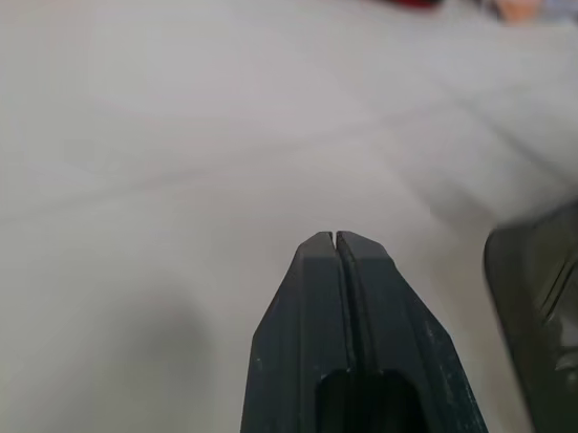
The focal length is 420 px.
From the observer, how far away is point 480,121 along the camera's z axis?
0.924 ft

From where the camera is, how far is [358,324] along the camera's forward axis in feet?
0.21

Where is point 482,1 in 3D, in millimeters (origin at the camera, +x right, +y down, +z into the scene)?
(214, -239, 449)

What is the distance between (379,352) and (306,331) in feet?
0.04

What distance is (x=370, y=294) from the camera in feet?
0.22

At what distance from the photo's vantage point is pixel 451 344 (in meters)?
0.07

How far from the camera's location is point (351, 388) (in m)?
0.06

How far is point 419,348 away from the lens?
6.1 centimetres

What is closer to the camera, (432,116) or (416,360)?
(416,360)

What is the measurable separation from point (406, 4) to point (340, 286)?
38.0 centimetres

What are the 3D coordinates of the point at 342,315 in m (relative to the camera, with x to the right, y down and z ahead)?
(0.009, 0.016, 0.066)

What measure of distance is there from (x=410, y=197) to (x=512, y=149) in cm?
11.3

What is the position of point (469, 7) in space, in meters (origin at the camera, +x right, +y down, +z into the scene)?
(0.203, -0.235, 0.455)

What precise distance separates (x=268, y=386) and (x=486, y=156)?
23.4 centimetres

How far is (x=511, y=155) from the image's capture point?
0.26 m

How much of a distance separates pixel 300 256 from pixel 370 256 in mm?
13

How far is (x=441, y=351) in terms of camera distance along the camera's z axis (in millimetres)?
62

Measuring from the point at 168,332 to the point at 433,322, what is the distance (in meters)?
0.08

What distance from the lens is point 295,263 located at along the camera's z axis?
3.05 inches
